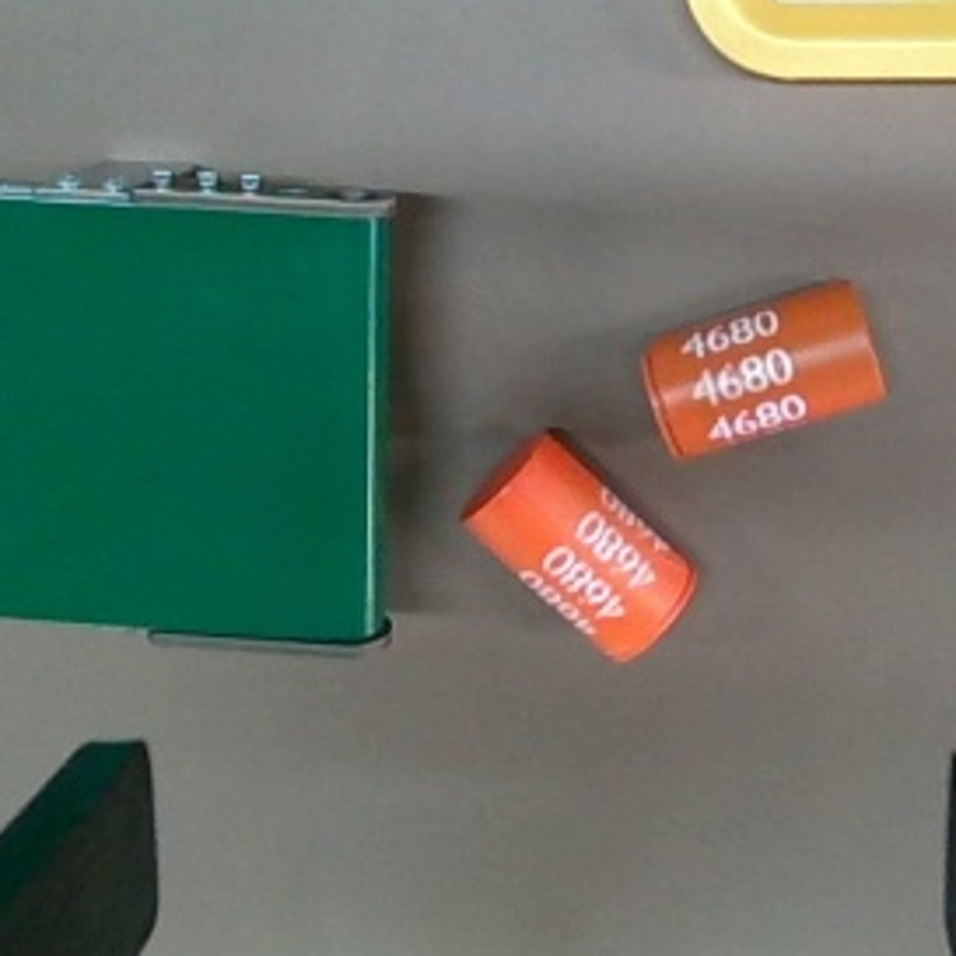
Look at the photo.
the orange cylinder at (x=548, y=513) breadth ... 0.044 m.
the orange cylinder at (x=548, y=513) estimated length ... 0.084 m.
